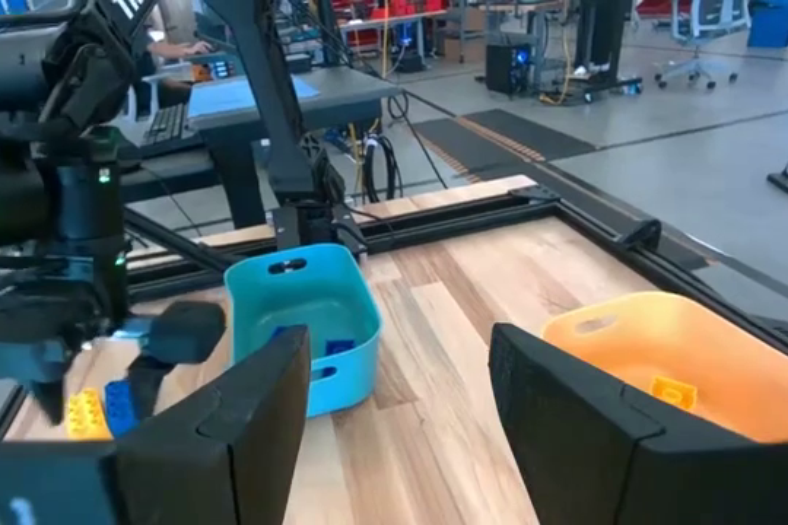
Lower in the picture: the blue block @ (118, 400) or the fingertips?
The blue block @ (118, 400)

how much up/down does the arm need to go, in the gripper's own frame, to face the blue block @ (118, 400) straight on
23.0 centimeters down

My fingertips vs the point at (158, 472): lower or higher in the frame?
Higher

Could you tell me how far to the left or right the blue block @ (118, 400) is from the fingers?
24.5 centimeters left

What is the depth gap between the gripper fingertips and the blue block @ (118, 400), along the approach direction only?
About 29.0 centimeters

